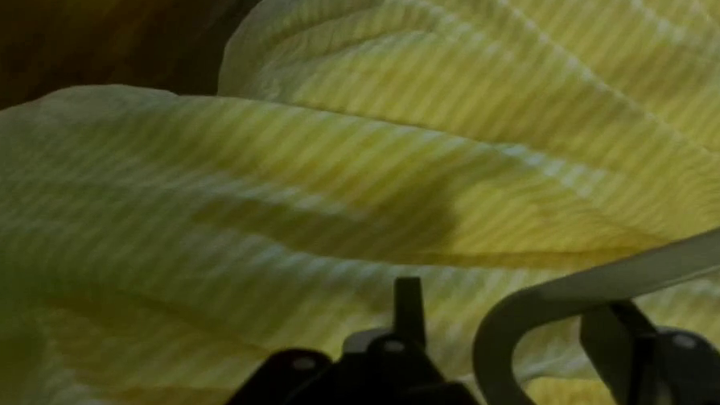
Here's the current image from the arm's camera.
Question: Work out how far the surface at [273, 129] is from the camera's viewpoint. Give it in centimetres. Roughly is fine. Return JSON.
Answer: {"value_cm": 22}

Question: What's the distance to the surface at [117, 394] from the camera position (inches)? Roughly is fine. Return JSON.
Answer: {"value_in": 8}

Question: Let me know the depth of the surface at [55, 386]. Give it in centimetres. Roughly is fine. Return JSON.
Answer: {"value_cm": 21}

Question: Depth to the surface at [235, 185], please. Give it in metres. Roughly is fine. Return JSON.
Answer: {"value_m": 0.22}

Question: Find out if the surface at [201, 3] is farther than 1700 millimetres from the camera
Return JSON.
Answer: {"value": false}

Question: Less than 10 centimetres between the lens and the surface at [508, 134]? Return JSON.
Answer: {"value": false}

